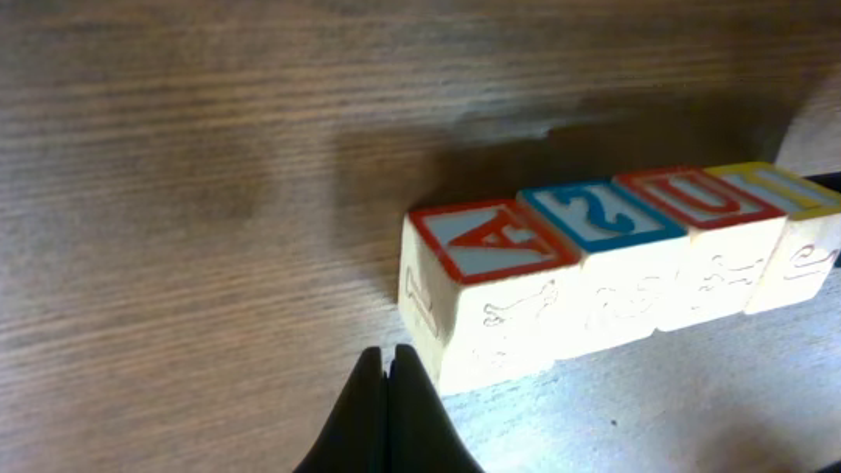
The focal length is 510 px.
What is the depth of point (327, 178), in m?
0.111
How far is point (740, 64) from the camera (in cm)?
13.7
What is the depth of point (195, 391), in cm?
12.7
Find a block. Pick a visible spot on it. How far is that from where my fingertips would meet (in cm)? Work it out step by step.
Where the fingertips would meet: pixel (388, 372), depth ≈ 9.5 cm
Block: pixel (824, 213), depth ≈ 12.8 cm
Forward = object depth - fingertip depth = 12.8 - 9.5 = 3.3 cm
Right of the fingertips ≈ 11.2 cm
Down from the fingertips ≈ -2.9 cm
Straight-line distance = √(forward² + right² + down²) = √(3.3² + 11.2² + (-2.9)²) = 12.0 cm
